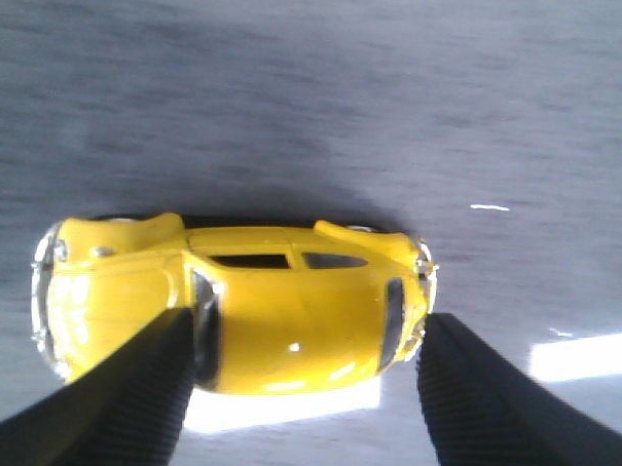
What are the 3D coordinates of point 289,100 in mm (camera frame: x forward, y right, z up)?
(133, -6, 35)

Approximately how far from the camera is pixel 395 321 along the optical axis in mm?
123

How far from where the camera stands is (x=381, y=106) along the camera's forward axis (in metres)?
0.141

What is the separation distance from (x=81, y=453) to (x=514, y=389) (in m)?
0.063

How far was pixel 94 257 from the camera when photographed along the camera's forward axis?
0.376ft

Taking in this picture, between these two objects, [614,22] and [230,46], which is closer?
[230,46]

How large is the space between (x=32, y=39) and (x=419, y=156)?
0.103 meters

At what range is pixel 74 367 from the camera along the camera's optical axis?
0.376ft

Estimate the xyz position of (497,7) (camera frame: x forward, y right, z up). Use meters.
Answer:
(0.145, 0.053, 0.064)

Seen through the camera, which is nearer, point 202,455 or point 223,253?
point 223,253

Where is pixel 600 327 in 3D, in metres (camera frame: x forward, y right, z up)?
(0.189, 0.106, -0.035)

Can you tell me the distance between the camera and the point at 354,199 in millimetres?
145

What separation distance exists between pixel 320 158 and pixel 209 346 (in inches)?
2.31

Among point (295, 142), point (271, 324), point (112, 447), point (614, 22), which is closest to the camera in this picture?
point (112, 447)

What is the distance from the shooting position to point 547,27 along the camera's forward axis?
152 millimetres

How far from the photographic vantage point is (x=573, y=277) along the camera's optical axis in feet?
0.585

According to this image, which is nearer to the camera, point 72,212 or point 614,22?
point 72,212

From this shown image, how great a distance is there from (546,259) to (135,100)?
13.8cm

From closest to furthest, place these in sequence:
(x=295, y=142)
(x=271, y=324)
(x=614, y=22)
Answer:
(x=271, y=324)
(x=295, y=142)
(x=614, y=22)

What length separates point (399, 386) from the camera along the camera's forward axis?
165 mm

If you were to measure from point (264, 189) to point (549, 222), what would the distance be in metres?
0.097

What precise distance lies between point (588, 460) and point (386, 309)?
61 millimetres

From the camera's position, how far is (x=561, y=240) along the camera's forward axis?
173 mm
